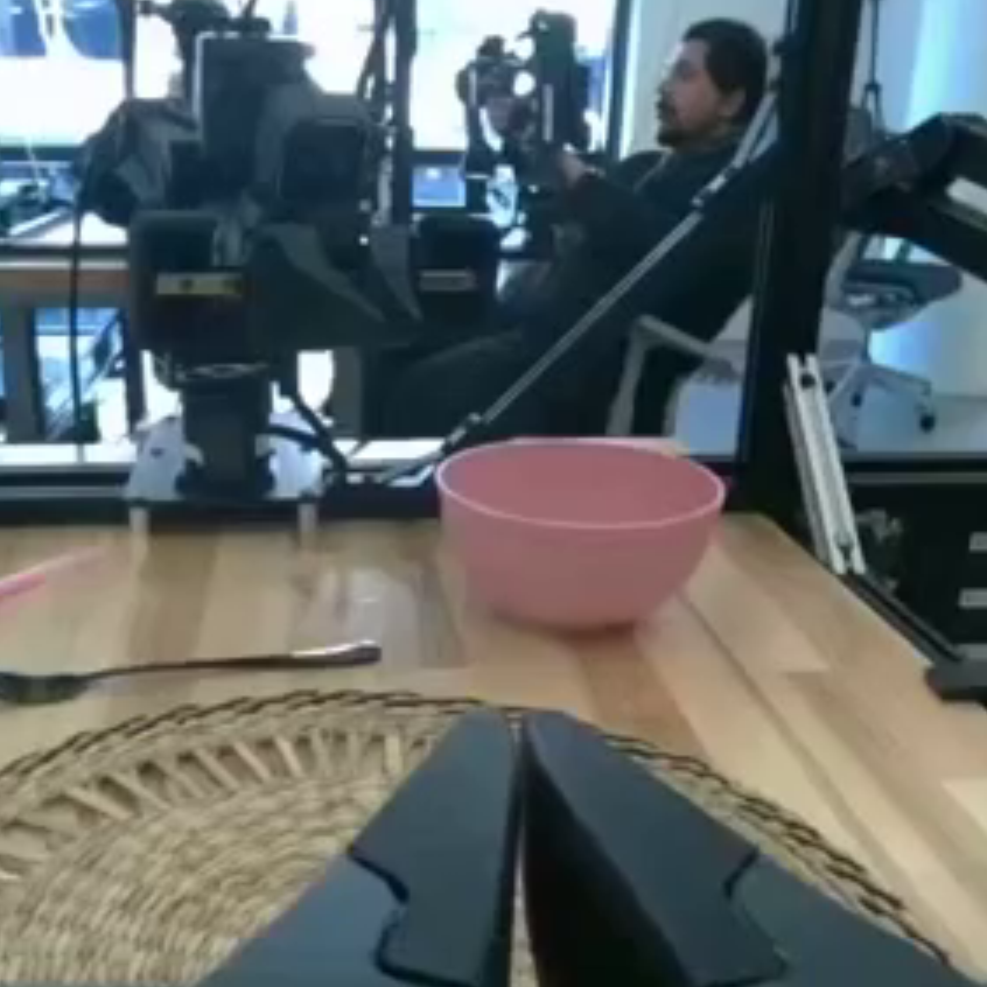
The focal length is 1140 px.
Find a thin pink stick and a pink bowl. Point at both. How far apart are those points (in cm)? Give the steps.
Thin pink stick: pixel (1, 589), depth ≈ 63.1 cm
Pink bowl: pixel (554, 561), depth ≈ 55.8 cm
Offset in the image plane ≈ 29.9 cm
Depth offset = 63.1 - 55.8 = 7.3 cm
Distance = √(offset in the image plane² + depth offset²) = √(29.9² + 7.3²) = 30.8 cm
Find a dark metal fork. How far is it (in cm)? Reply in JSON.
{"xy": [26, 687], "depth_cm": 52.1}
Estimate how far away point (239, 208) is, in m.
0.573
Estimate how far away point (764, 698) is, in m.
0.532
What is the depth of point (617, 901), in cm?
7.2
